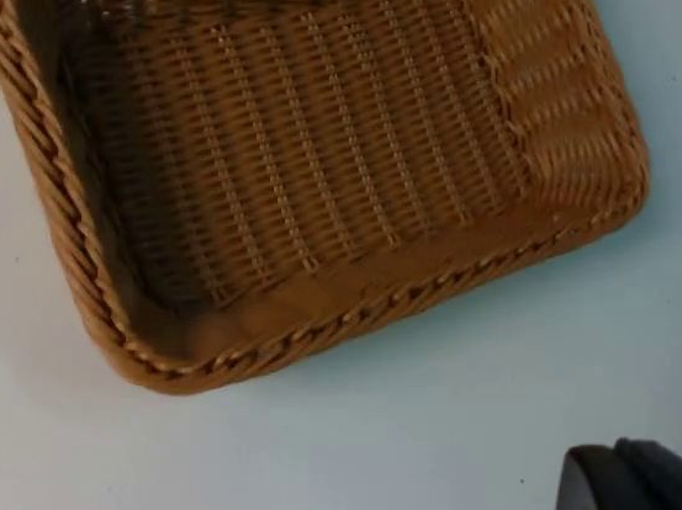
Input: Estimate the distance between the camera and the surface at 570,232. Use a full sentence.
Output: The picture puts the surface at 570,232 at a depth of 38.2 centimetres.
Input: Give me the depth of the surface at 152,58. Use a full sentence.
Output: The surface at 152,58 sits 37.1 centimetres from the camera.
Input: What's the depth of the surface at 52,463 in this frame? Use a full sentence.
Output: From the lens, the surface at 52,463 is about 31.2 centimetres away.
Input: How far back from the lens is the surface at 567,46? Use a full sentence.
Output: The range from the camera to the surface at 567,46 is 42.1 centimetres.
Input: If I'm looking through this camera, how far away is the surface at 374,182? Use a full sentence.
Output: The distance between the lens and the surface at 374,182 is 40.3 centimetres.
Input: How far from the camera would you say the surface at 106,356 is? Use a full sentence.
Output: The camera is separated from the surface at 106,356 by 28.7 centimetres.
